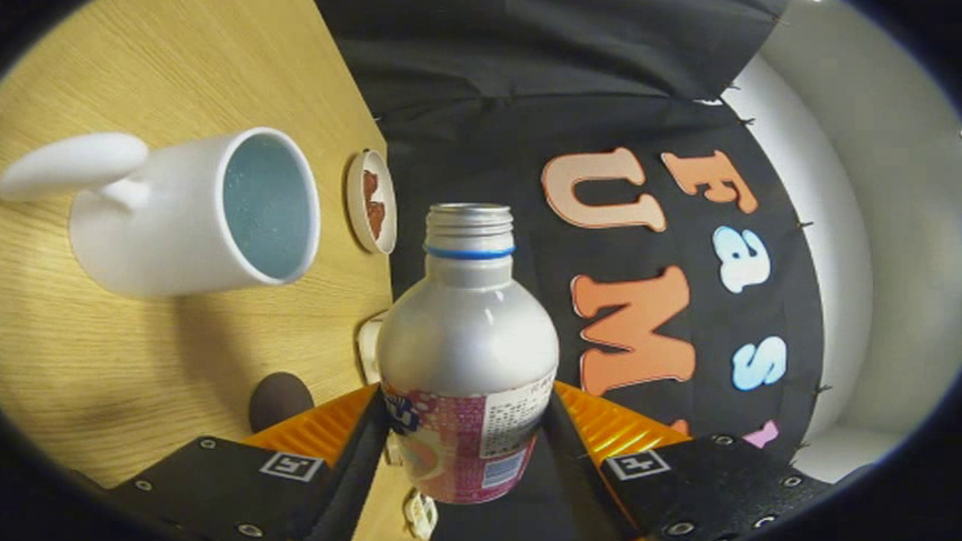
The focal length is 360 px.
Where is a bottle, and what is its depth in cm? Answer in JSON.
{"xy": [469, 343], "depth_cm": 10.1}
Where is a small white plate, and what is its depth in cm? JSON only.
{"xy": [364, 158], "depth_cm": 48.7}
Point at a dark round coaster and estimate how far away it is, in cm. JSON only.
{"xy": [281, 399], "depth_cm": 24.8}
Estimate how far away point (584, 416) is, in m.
0.107
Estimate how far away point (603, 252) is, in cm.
78.8
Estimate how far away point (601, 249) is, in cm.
79.1
